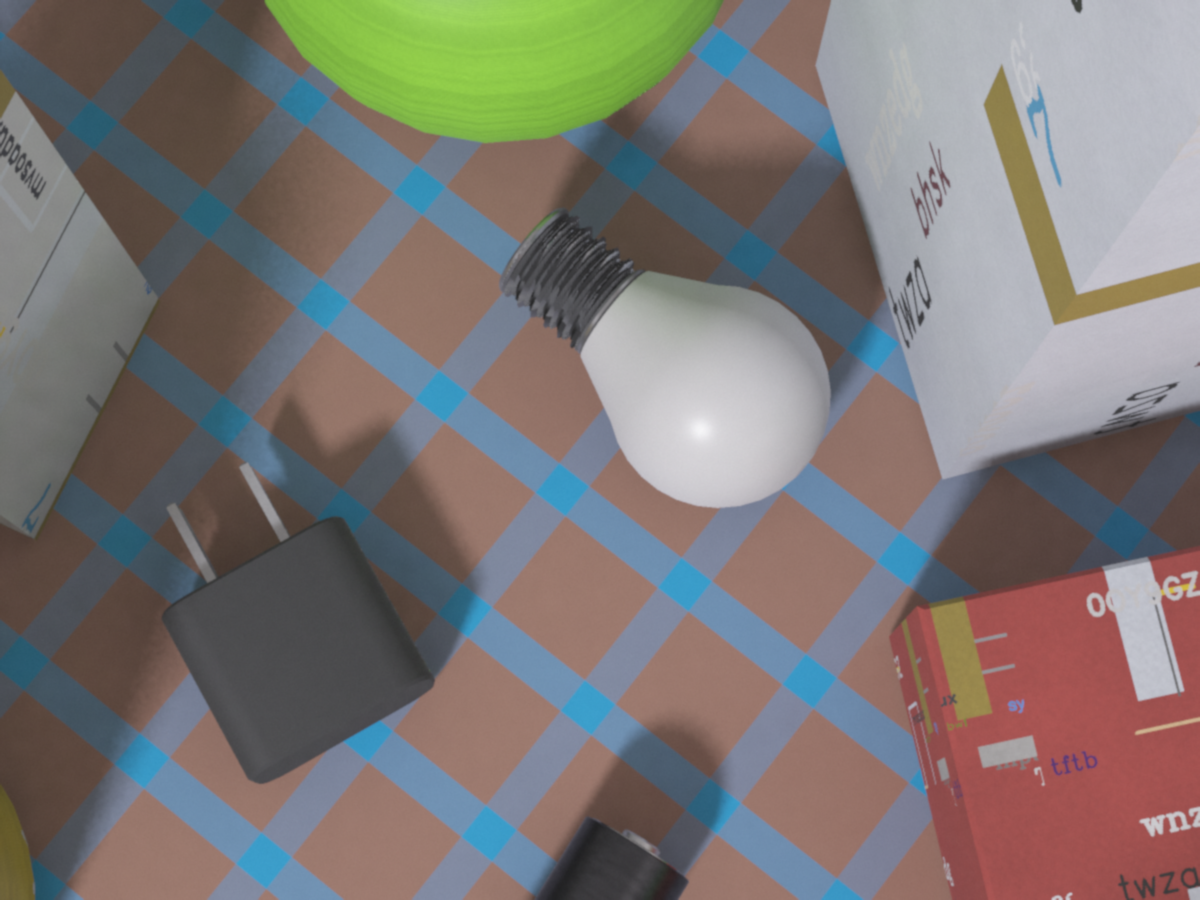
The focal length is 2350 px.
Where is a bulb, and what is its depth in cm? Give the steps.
Position in the image: (680, 366)
Opposite edges: (499, 287), (817, 445)
Apparent size = sqrt((817 - 499)**2 + (445 - 287)**2) = 355 px
Physical size ~ 5.5 cm
Distance from the camera = focal length * physical size / apparent size = 2350 * 5.5 / 355 = 36.4 cm
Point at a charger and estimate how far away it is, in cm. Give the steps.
Position in the image: (294, 644)
Opposite edges: (185, 662), (367, 560)
Apparent size = sqrt((367 - 185)**2 + (662 - 560)**2) = 209 px
Physical size ~ 3.1 cm
Distance from the camera = focal length * physical size / apparent size = 2350 * 3.1 / 209 = 34.9 cm
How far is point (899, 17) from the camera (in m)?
0.319
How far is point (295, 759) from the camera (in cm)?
35.5
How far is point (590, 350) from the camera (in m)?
0.356
